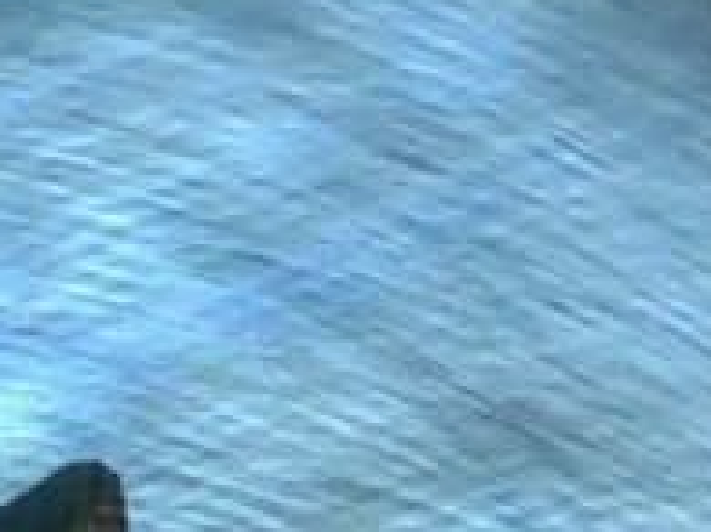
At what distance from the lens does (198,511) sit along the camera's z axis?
172 millimetres

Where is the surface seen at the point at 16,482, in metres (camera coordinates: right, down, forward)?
(-0.046, 0.029, 0.172)

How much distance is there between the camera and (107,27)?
14.7 cm

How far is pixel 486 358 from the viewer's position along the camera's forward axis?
165 millimetres

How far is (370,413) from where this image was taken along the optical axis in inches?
6.58

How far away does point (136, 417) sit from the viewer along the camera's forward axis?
167 mm

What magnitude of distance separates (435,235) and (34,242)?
0.169 ft

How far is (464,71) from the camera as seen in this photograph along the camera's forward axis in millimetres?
151

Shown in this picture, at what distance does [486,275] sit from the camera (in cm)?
16.1

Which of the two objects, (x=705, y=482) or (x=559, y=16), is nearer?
(x=559, y=16)

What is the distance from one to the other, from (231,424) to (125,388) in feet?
0.05

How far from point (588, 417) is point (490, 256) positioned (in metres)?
0.03

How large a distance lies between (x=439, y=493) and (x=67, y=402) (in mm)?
52

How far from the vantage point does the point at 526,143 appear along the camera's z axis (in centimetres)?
15.4

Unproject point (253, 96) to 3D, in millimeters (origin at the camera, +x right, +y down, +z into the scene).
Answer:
(-13, -22, 151)

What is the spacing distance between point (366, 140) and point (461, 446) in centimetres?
4.6

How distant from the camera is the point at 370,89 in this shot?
15.2 centimetres

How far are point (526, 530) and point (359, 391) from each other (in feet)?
0.10

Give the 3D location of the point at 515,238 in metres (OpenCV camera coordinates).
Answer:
(0.022, -0.004, 0.159)
